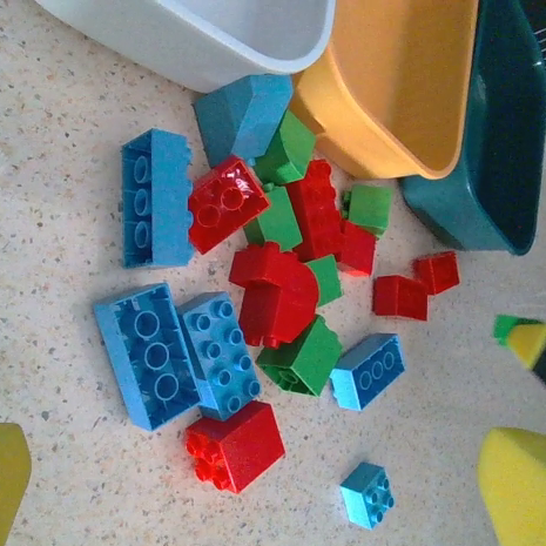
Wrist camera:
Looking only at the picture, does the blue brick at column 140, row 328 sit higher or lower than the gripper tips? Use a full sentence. In the picture, the blue brick at column 140, row 328 appears higher than the gripper tips.
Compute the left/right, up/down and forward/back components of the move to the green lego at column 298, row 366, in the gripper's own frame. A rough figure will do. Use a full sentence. In the end effector's own frame, reaching the green lego at column 298, row 366 takes a move of 3 centimetres right, 9 centimetres down and 15 centimetres forward.
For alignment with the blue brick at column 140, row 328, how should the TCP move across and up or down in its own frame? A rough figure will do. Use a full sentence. To center the blue brick at column 140, row 328 on the tool axis, the gripper moves 5 centimetres left and 5 centimetres down.
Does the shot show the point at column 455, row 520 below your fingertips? Yes.
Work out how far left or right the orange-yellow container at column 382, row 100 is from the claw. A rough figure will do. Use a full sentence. I need to move sideways to line up with the orange-yellow container, and the move is 11 centimetres right.
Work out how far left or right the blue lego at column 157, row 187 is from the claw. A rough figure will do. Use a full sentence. I need to move sideways to line up with the blue lego at column 157, row 187, and the move is 4 centimetres left.
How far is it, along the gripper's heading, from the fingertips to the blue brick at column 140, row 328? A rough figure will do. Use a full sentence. The axial distance from the jaws to the blue brick at column 140, row 328 is 12 centimetres.
